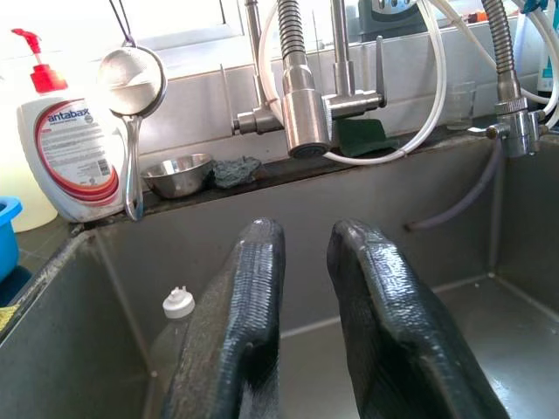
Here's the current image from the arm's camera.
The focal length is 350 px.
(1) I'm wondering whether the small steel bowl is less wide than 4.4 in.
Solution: Yes.
